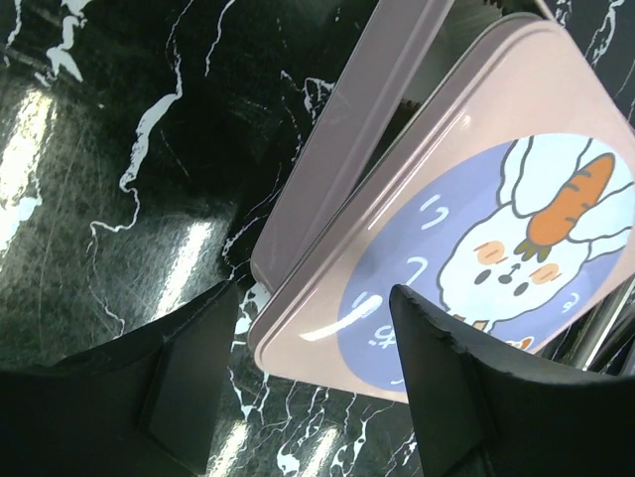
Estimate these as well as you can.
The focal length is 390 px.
1. For this image, determine the depth of pixel (394, 231). Measure in inches. Just the number.
5.7
2. Find which of pixel (211, 236) and pixel (514, 203) lies farther from the camera.
pixel (211, 236)
3. does pixel (470, 396) sit further than 1 inch away from the lens
Yep.
4. From the viewpoint of this shot, is pixel (221, 238) under 5.2 inches away?
Nope.
5. how far is it pixel (470, 396) to pixel (211, 236)
Measure in inches. Just the number.
6.1
6. Range to pixel (39, 195) (inches)? Just the number.
6.3
